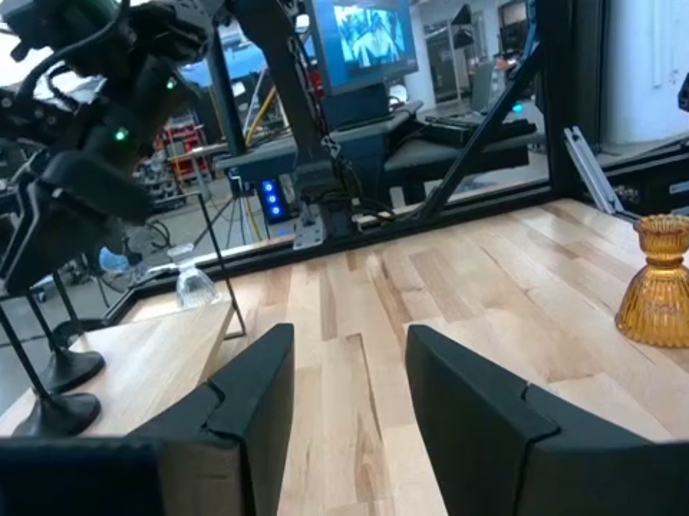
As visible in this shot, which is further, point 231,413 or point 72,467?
point 231,413

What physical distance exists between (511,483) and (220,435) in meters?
0.039

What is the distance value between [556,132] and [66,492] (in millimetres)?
687

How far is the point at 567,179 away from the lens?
637mm

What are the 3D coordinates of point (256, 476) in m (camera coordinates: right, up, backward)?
(-0.013, -0.032, -0.066)

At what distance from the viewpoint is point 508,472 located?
6.4 centimetres

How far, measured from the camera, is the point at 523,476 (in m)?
0.061

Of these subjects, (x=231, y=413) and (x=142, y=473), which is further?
(x=231, y=413)

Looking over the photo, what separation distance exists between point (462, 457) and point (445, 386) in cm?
1.2

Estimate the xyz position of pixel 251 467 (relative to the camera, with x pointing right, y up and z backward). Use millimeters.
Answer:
(-13, -29, -63)

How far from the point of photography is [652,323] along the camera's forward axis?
369 millimetres

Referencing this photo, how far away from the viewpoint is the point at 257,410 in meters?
0.066

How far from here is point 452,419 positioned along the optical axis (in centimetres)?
8.1

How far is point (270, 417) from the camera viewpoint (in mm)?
74

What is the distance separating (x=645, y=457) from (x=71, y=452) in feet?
0.157

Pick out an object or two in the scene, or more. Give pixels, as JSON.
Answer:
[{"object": "small clear glass holder", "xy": [191, 287]}]

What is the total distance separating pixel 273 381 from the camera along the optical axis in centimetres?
7.6
